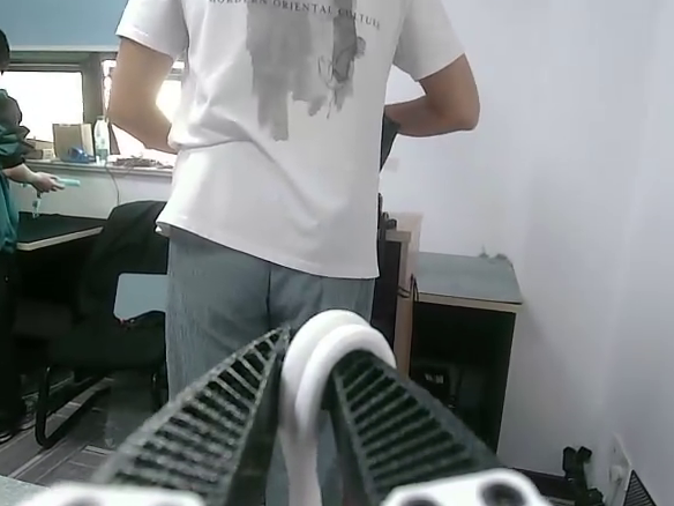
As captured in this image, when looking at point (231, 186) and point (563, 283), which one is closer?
point (231, 186)

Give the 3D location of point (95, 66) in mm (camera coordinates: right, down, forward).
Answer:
(-968, -747, 2095)

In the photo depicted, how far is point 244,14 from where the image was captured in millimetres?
660

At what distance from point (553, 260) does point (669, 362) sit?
467mm

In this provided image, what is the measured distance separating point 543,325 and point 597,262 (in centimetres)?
24.6

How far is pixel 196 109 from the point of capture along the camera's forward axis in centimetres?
70.1

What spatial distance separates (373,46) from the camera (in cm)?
71.5

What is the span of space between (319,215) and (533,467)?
1.355 metres

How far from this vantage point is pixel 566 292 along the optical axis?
155.8 centimetres

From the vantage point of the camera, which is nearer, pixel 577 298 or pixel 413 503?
pixel 413 503

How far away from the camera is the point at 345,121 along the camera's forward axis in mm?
723

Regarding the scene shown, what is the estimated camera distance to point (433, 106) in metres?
0.847

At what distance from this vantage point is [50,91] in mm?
2198

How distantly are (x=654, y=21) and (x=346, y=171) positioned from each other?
1140 mm

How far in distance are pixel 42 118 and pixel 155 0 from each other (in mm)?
1837

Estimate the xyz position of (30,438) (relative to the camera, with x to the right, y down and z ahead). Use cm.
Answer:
(-98.7, 59.6, 169.6)

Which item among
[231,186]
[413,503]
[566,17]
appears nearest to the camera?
[413,503]

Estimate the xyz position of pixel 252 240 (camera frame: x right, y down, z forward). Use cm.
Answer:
(-11.7, -1.7, 71.9)

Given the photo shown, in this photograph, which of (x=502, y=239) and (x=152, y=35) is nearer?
(x=152, y=35)

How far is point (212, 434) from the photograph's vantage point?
0.096 metres

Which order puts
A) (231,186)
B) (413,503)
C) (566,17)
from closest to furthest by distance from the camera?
1. (413,503)
2. (231,186)
3. (566,17)

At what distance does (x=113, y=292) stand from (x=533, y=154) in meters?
1.387

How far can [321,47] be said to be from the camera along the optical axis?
26.92 inches
